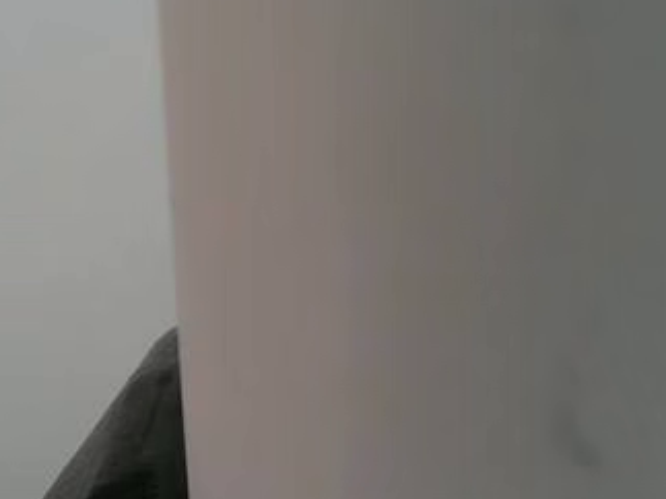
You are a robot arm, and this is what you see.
> How far is the point at (143,477) from where the picture was taken (m)? Round it. Leave out the unit.
0.06
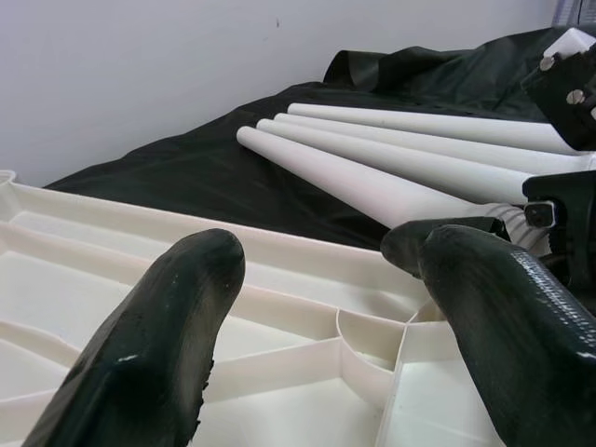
> How far is the point at (446,58) from where the picture was taken (m)? Round it. Leave out the unit.
0.61
